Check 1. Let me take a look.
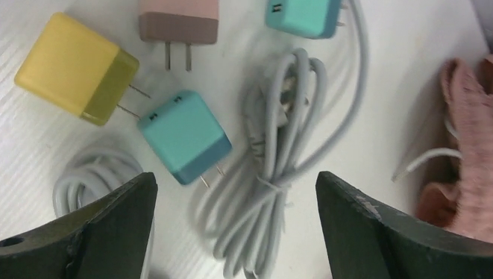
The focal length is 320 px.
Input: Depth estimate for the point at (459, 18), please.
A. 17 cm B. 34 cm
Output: B. 34 cm
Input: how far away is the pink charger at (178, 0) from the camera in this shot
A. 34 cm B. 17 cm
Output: B. 17 cm
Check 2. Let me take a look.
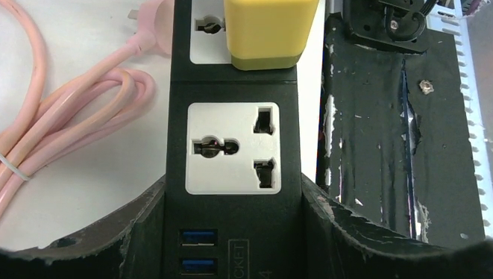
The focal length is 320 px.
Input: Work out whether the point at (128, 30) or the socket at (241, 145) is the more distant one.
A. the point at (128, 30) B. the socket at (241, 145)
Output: A. the point at (128, 30)
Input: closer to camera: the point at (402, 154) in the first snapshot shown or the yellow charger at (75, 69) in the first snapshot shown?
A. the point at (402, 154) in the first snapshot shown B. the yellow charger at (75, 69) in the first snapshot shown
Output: B. the yellow charger at (75, 69) in the first snapshot shown
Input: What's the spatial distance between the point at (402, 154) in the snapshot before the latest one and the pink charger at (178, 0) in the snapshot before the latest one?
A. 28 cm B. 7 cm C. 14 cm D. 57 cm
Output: A. 28 cm
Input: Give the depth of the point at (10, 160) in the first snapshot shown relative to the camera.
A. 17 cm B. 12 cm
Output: A. 17 cm
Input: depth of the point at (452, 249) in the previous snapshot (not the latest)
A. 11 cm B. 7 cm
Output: B. 7 cm
